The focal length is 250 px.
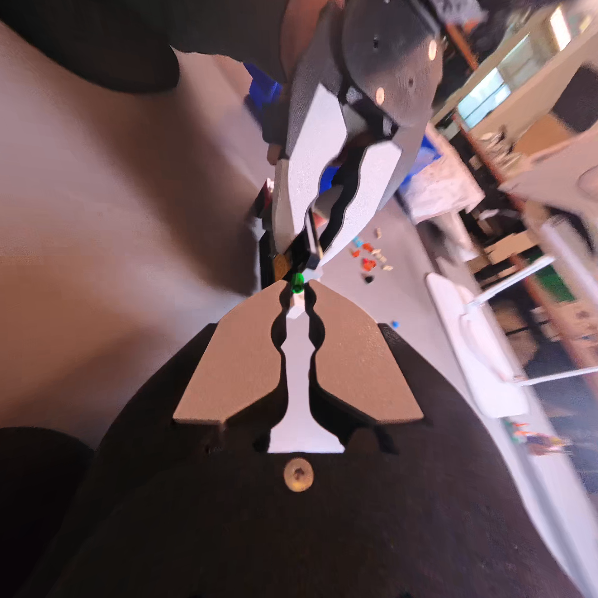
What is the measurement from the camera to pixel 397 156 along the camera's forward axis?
16.4cm

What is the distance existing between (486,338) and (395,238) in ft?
0.763

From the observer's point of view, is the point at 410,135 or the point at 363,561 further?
the point at 410,135

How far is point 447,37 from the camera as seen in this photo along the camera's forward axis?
7.624 ft

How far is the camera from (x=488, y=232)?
228.9cm

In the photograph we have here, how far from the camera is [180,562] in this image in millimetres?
39

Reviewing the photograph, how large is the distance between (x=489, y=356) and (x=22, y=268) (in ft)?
1.726

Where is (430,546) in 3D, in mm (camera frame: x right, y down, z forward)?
(22, 40, 41)

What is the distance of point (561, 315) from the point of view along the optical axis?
1.330m

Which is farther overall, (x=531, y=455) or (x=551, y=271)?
(x=551, y=271)

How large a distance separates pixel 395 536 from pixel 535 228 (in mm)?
440

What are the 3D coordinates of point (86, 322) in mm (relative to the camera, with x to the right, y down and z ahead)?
(-111, 12, 132)

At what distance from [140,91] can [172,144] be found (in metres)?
0.060

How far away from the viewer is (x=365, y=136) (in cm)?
17.2

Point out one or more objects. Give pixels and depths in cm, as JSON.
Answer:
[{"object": "small green round stud", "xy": [297, 283], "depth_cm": 14.2}, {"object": "white tray", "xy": [479, 352], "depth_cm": 37.8}]

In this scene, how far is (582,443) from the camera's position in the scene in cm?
116.6

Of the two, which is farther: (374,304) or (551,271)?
(551,271)

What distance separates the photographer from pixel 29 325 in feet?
0.388
